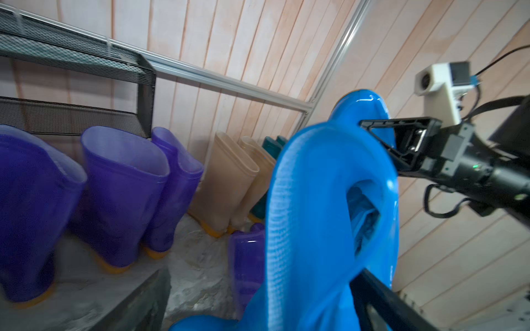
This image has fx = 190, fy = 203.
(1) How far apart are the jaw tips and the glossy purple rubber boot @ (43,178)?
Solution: 33.6 centimeters.
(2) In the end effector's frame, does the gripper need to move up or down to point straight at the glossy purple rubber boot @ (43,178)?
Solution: Down.
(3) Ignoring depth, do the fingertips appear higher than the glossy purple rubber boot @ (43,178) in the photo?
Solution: No.
